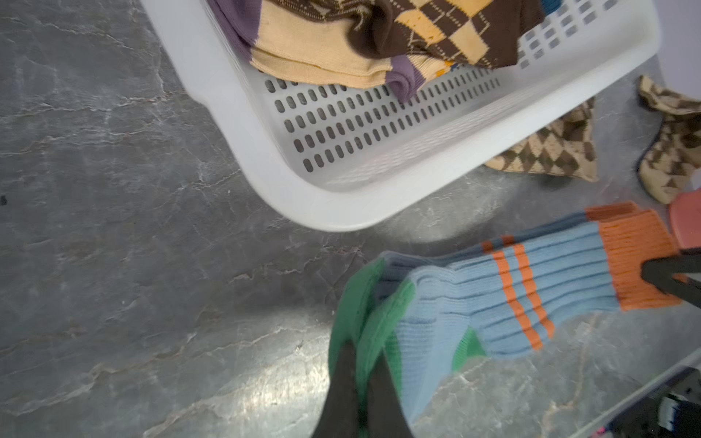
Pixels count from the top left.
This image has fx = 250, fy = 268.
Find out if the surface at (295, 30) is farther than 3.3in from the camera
yes
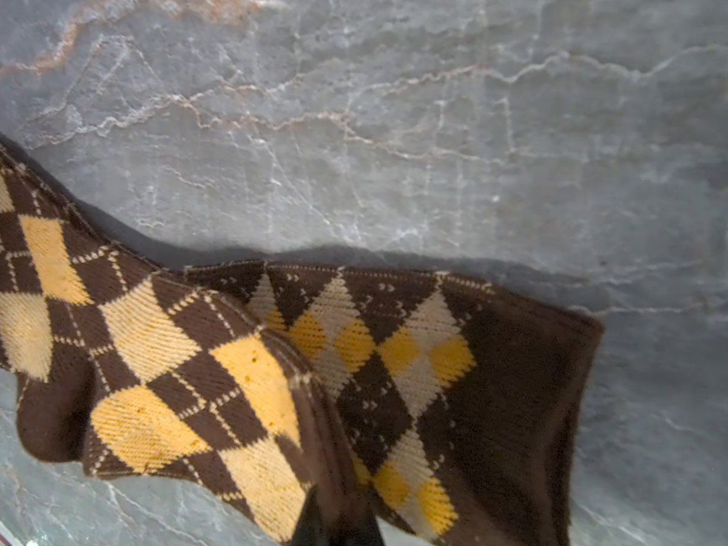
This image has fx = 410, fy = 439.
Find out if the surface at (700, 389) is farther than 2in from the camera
yes
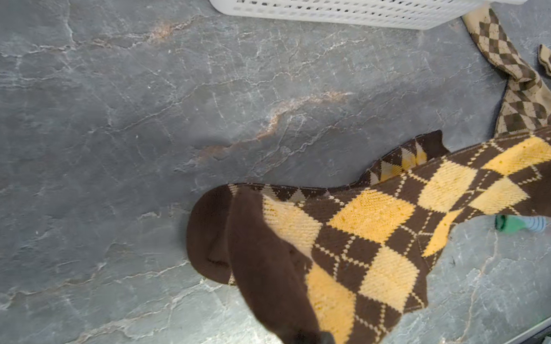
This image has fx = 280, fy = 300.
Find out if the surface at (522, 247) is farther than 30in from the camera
no
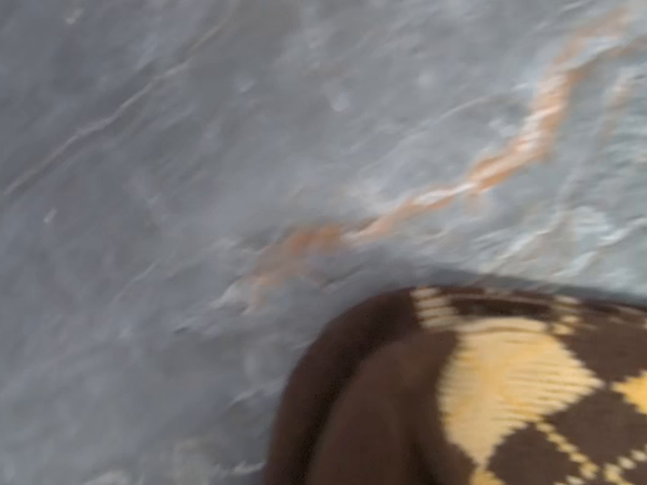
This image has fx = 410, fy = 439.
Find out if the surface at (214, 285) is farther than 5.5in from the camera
no
